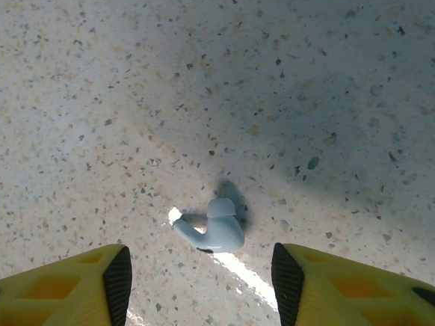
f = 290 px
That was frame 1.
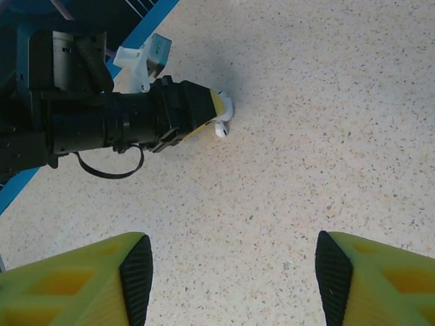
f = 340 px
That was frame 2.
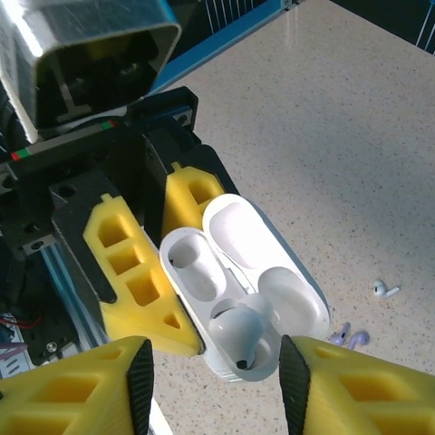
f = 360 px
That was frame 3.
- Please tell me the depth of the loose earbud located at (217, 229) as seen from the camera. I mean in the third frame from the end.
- Approx. 4.9 inches
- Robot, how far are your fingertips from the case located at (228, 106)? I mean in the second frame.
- Approx. 13.4 inches
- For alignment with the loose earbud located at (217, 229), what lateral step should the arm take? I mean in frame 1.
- Right: 0.3 inches
